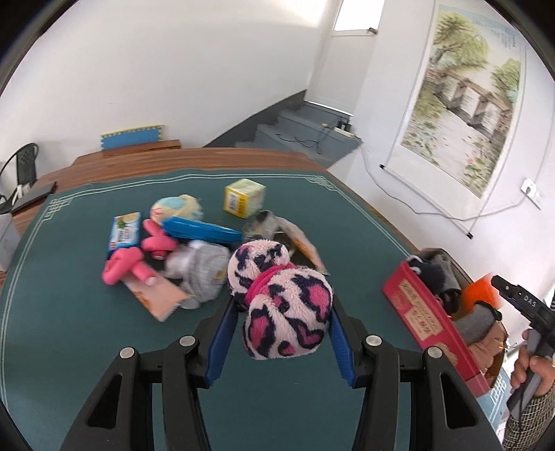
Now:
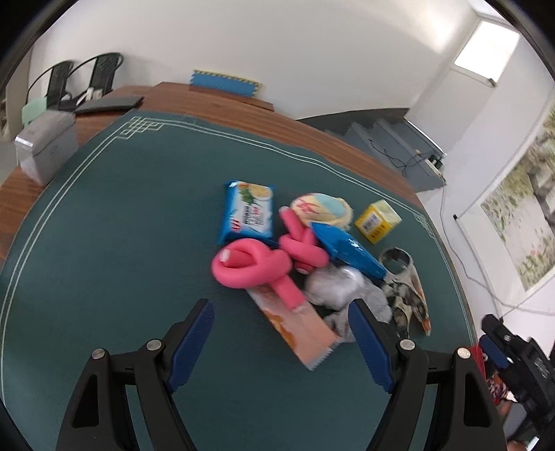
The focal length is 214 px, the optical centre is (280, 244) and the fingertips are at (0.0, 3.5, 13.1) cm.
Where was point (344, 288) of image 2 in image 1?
[187, 258]
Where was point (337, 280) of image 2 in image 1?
[183, 253]
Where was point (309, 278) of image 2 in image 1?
[166, 260]
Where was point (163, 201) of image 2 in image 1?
[77, 250]
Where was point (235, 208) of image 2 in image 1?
[112, 235]
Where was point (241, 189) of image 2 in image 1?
[117, 221]
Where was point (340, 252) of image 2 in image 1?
[178, 232]
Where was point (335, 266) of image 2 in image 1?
[184, 245]
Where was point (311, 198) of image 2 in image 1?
[157, 205]
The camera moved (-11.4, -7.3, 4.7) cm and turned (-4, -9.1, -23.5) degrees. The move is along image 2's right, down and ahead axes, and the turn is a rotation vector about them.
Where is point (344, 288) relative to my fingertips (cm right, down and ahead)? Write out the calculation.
In image 1: (187, 258)
Lens distortion: too large to triangulate
Estimated depth ≈ 17.6 cm
Right of the camera ≈ 5.6 cm
Down from the camera ≈ 3.9 cm
From the fingertips = (right, down, depth) - fingertips = (5.6, 3.9, 17.6) - (0.0, 3.5, 13.1) = (5.6, 0.4, 4.5) cm
Between the fingers? no
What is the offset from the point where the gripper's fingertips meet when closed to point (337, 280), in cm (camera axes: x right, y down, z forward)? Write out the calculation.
In image 1: (183, 253)
Lens distortion: too large to triangulate
Estimated depth ≈ 18.2 cm
Right of the camera ≈ 5.1 cm
Down from the camera ≈ 3.2 cm
From the fingertips = (right, down, depth) - fingertips = (5.1, 3.2, 18.2) - (0.0, 3.5, 13.1) = (5.1, -0.3, 5.1) cm
Between the fingers? no
